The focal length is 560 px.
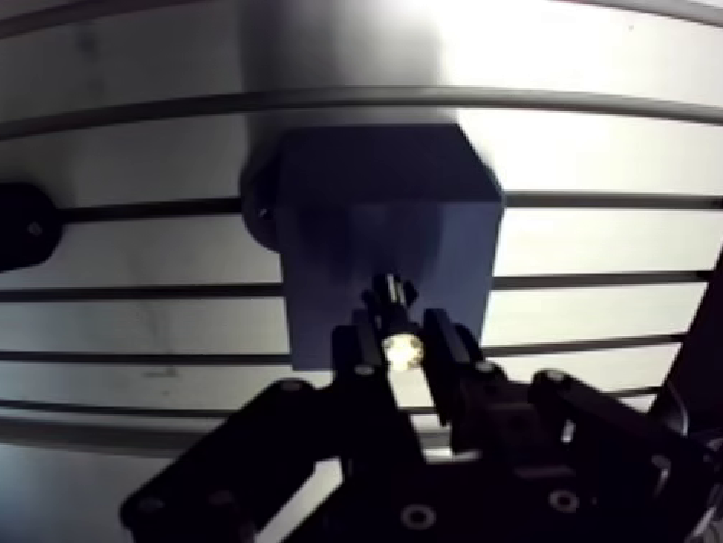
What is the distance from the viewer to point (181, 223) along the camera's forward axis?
0.837 ft

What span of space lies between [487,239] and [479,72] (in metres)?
0.08

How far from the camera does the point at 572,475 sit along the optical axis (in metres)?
0.09

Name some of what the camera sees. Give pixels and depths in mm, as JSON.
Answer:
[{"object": "blue block", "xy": [386, 217], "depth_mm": 179}]

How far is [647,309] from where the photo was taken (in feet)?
1.00

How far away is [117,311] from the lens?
0.28 m

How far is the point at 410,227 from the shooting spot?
0.597 feet

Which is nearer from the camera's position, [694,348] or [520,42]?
[520,42]

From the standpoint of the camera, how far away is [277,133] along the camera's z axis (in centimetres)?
23.2

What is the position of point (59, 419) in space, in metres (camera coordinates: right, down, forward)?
(-0.213, 0.107, 0.343)

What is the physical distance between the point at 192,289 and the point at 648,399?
1.042ft

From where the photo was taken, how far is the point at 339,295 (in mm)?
196

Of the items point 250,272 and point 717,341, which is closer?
point 250,272

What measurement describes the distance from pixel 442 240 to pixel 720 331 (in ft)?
6.65

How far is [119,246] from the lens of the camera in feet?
0.85

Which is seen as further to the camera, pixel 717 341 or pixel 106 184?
pixel 717 341

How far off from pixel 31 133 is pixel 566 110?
0.25 metres

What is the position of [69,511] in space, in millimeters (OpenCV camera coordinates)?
(-249, 211, 400)
